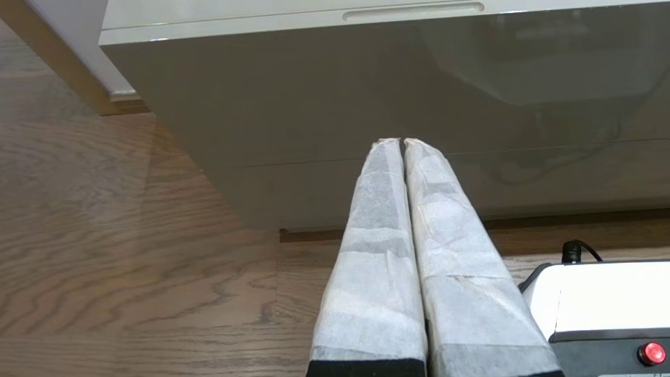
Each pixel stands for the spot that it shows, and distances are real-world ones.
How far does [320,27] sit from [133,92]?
0.83 metres

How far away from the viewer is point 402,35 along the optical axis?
0.42m

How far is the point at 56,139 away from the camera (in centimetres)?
114.7

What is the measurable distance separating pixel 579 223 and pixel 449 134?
49.6cm

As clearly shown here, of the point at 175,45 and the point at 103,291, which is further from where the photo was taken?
the point at 103,291

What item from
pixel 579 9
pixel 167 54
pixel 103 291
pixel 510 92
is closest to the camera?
pixel 579 9

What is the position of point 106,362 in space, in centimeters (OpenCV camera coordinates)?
(-43.2, 33.1, 91.3)

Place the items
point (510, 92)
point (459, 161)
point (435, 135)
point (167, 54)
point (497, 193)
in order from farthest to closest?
point (497, 193) > point (459, 161) > point (435, 135) > point (510, 92) > point (167, 54)

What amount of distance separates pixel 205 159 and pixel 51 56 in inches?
23.00

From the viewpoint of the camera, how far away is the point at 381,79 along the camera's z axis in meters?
0.48

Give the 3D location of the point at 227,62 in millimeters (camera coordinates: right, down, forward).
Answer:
(-101, -119, 446)

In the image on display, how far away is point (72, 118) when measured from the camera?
1.17 meters

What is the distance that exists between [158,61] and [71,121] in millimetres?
863

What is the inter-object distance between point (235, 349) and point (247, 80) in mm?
596

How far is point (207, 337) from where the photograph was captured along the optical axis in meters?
0.91

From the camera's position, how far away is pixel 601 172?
2.287 ft

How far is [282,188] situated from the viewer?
28.27 inches

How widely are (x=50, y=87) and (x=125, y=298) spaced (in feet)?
2.04

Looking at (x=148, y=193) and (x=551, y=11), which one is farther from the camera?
(x=148, y=193)

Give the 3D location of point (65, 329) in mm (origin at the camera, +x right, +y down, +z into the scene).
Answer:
(-529, 277, 949)

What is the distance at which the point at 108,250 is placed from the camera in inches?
39.70

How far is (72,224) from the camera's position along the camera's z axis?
104.4cm

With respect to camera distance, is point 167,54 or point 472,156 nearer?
point 167,54
